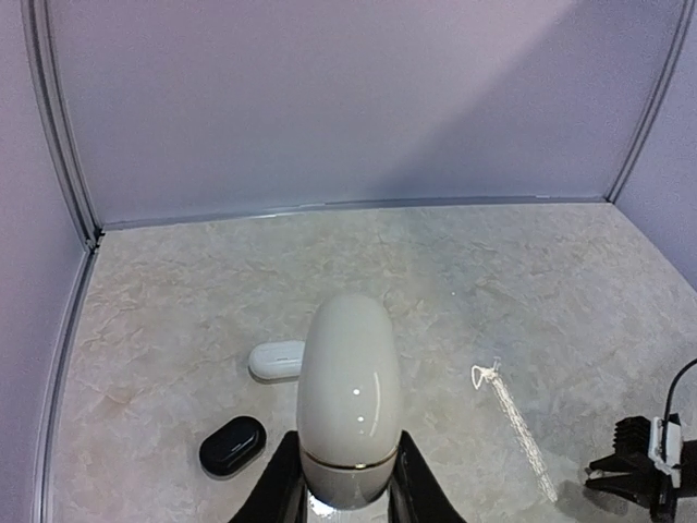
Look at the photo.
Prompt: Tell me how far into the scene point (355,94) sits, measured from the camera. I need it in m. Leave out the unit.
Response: 0.510

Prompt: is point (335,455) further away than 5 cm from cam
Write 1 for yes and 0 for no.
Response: 1

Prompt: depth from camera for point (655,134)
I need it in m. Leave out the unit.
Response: 0.666

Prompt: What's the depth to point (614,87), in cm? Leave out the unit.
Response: 59.7

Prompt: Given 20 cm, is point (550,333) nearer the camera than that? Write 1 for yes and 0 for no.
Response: 0

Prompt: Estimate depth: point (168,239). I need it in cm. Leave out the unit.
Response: 50.4

